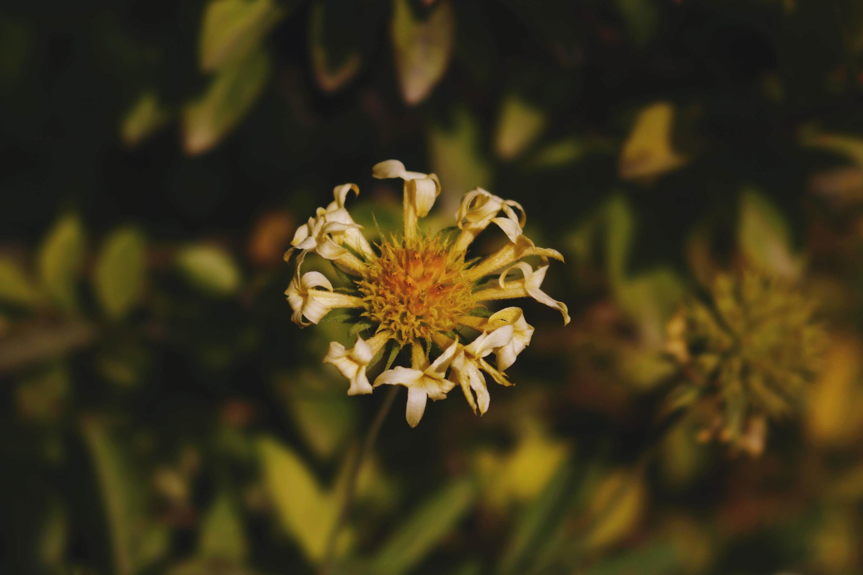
Question: Quick one: is the yellow disc floret at (416,289) under 3 centimeters wide?
Answer: Yes

Question: How about the wilting flower head at (422,291), does it exceed 2 centimeters across?
Answer: Yes

Question: Check whether the width of the blurred leaf at (298,498) is under 3 centimeters.
Answer: Yes

Question: Quick check: the curled petal at (517,338) wider than 2 centimeters?
Answer: No

Question: Tell me how long the green foliage at (63,262) is, end to end.
Answer: Approximately 2.4 centimeters

Question: Of the two, the wilting flower head at (422,291) and the blurred leaf at (298,498), which one is farther back?
Answer: The blurred leaf

Question: Where along the depth axis is the yellow disc floret at (416,289), counting from the camera?
Answer: Approximately 15.8 centimeters

